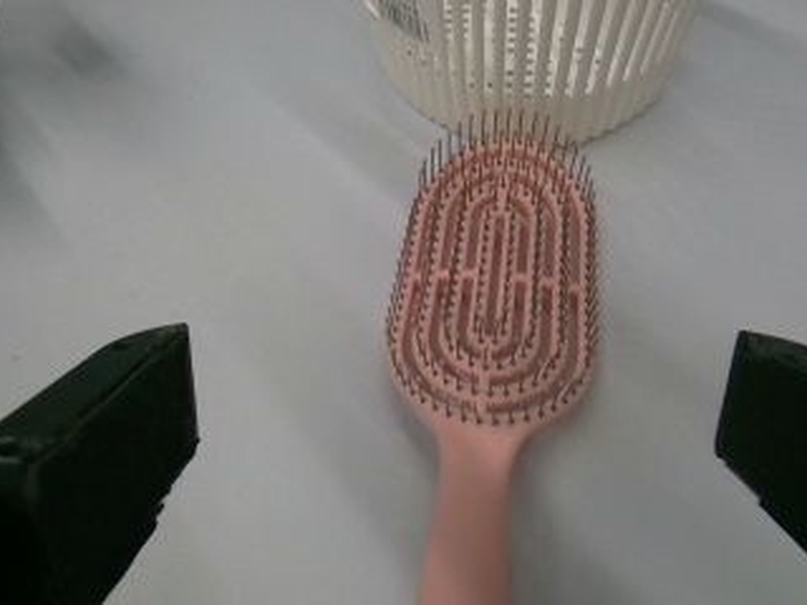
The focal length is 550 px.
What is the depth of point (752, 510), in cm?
16.2
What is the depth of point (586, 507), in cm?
16.8
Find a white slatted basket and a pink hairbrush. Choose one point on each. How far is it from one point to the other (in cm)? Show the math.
White slatted basket: at (568, 59), depth ≈ 19.5 cm
Pink hairbrush: at (493, 321), depth ≈ 19.0 cm
Difference across the image ≈ 9.8 cm
Depth difference = 19.5 - 19.0 = 0.5 cm
Distance = √(difference across the image² + depth difference²) = √(9.8² + 0.5²) = 9.8 cm
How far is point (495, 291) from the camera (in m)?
0.198
